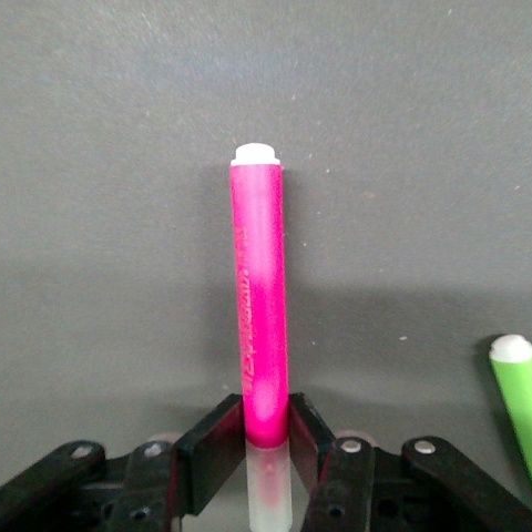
If a sideways scanning beam hits the pink marker at x=255, y=171 after the green pen at x=514, y=360, is it travelling toward the right or left?
left
Suppose an object were set at the exact midpoint of the green pen at x=514, y=360 and the pink marker at x=255, y=171. Would it show up right of the green pen at x=514, y=360 in the image?
no
